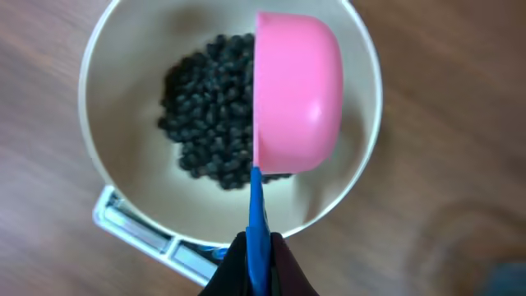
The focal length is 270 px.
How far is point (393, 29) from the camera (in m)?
0.247
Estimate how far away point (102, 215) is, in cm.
23.6
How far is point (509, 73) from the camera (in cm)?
24.6
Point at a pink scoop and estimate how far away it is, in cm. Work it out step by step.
Position in the image: (300, 99)
Edges: (254, 93), (341, 94)
Apparent size = sqrt((341 - 254)^2 + (94 - 93)^2) = 87 px
True size ≈ 3.8 cm
Distance = focal length * true size / apparent size = 270 * 3.8 / 87 = 11.8 cm
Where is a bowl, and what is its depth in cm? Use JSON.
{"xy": [123, 99], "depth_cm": 17.6}
